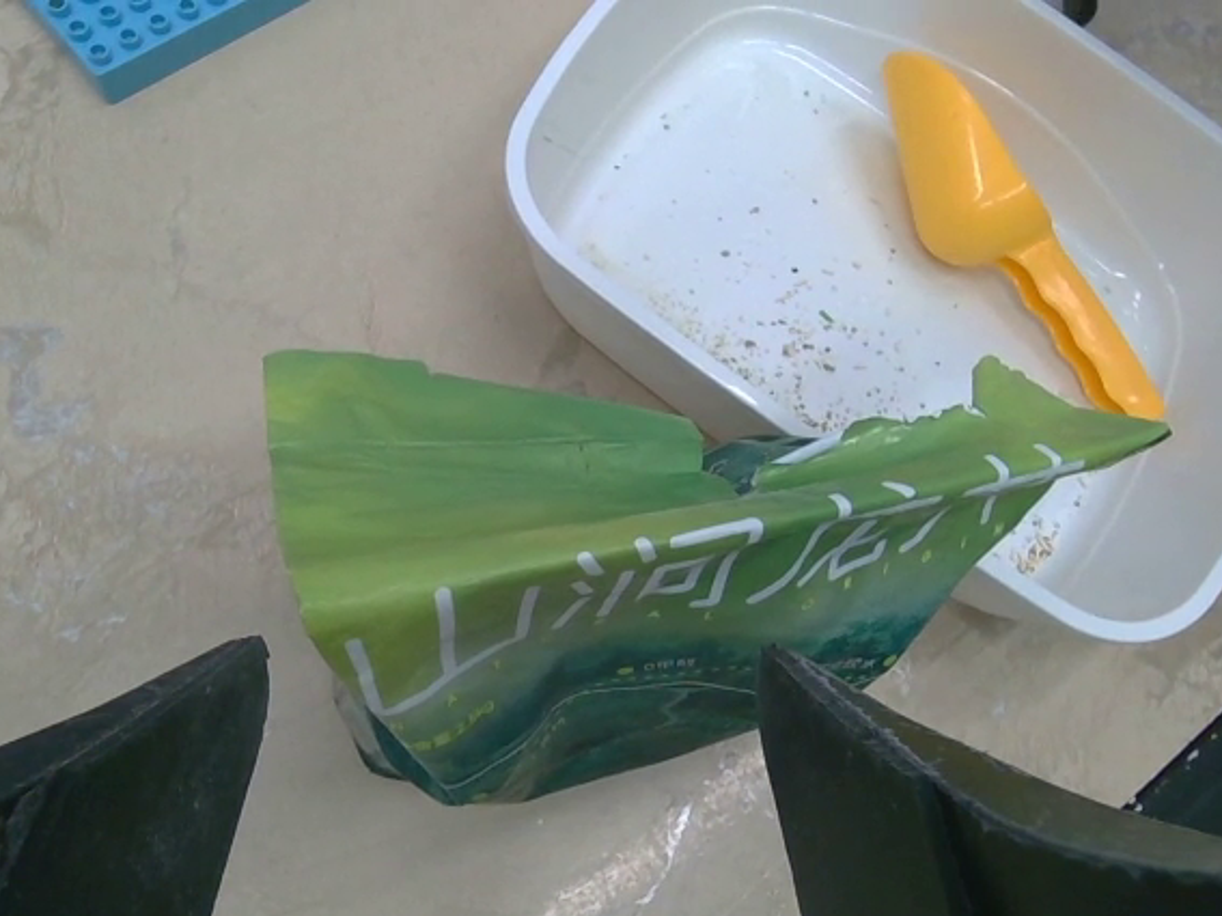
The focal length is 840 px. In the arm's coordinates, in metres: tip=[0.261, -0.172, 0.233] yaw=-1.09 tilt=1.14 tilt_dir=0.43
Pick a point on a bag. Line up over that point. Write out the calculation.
Bag: at (511, 658)
Where the gripper would land: (492, 691)
Offset right in the image: about 0.005 m
Offset up in the image: about 0.007 m
Image right, in the arm's axes = (cos(yaw), sin(yaw)) = (cos(-1.09), sin(-1.09)) = (0.462, -0.887)
Image up, in the arm's axes = (-sin(yaw), cos(yaw)) = (0.887, 0.462)
Move = offset right * image right + offset up * image up = 0.005 * (0.462, -0.887) + 0.007 * (0.887, 0.462) = (0.009, -0.001) m
Goal = tip + move = (0.261, -0.172) + (0.009, -0.001) = (0.270, -0.173) m
Length of the move = sqrt(0.009^2 + (-0.001)^2) = 0.009 m
Lined up already (within 0.02 m)? 0.009 < 0.02, so yes
